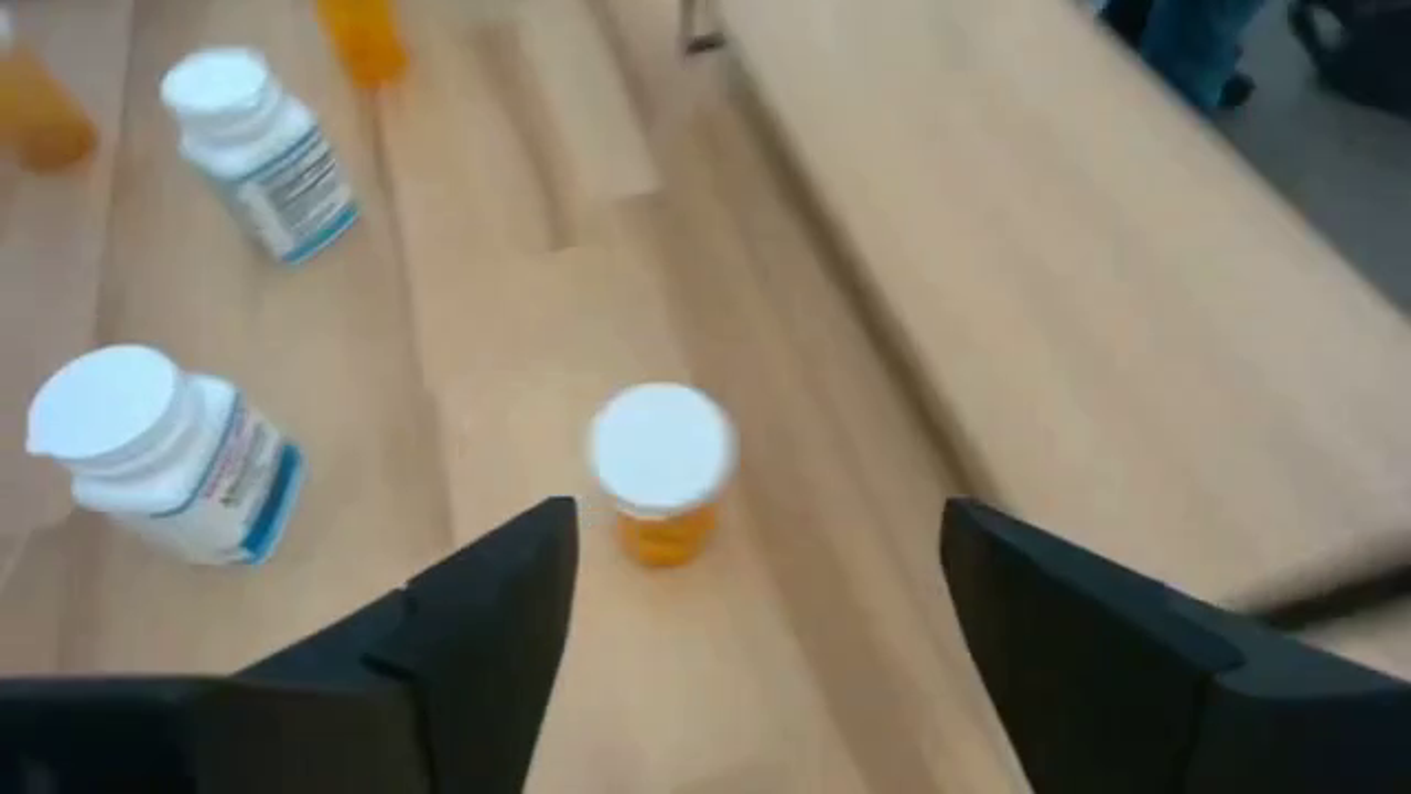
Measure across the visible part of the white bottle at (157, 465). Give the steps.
Real size ≈ 5.1 cm
Edges: (128, 525), (203, 375)
Size in pixels = sqrt((203 - 128)^2 + (525 - 375)^2) = 168 px
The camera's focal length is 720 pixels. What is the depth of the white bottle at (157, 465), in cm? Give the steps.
Distance = focal length * real size / size in pixels = 720 * 5.1 / 168 = 21.9 cm
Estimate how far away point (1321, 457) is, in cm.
25.4
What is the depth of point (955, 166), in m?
0.326
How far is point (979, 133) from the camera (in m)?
0.339
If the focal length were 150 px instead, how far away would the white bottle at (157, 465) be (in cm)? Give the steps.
Distance = focal length * real size / size in pixels = 150 * 5.1 / 168 = 4.6 cm
